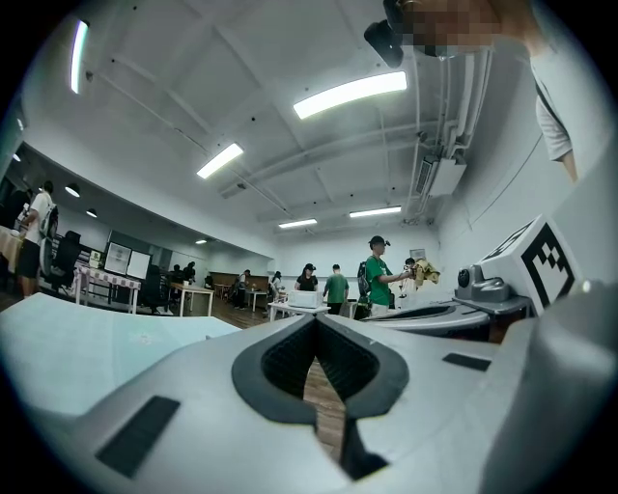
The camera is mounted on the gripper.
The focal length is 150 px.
I'm trying to figure out if point (408, 230) or point (379, 205) is closer to the camera. Which? Reply in plain English. Answer: Point (379, 205) is in front.
Please determine whether point (410, 144) is closer to the camera than point (435, 259). (Y/N) Answer: Y
the depth at point (182, 242)? Reply in plain English. Answer: The depth is 474 centimetres.
distance camera point (364, 134)
Reply in plain English. Answer: Around 189 centimetres.
From the camera, how far is point (242, 211)? Reply in plain English. Answer: 440 centimetres, roughly.
